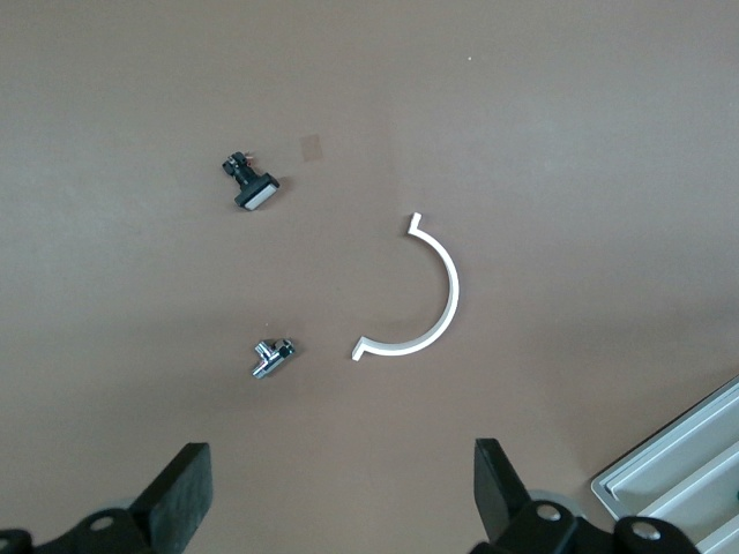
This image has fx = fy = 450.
> At what distance from the camera does the point at (383, 442) appear?
582 mm
> How far apart, point to point, are the point at (561, 423) and the point at (169, 435)?
511 mm
> What's the depth of the point at (707, 188) in this frame?
547 mm
> The point at (640, 323) and the point at (670, 254): distance?
94 mm
> Report the depth value at the point at (169, 435).
576 mm
> Depth to the point at (599, 315), please.
565 mm
